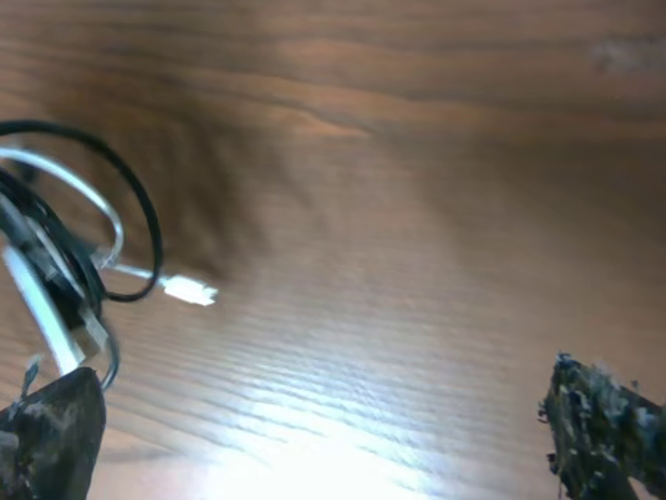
what is distance of the point at 338,103 to the camera
(in m)
0.244 m

camera to the point at 379,404 distance pls
(in m)
0.230 m

How far from the camera would you say the point at 71,43 is? (in m)
0.289 m

Calculate the distance from the point at 22,180 to the point at 394,99. (in m)
0.234 m

What's the z-distance of the point at 22,180 from the camera? (in m)
0.292 m

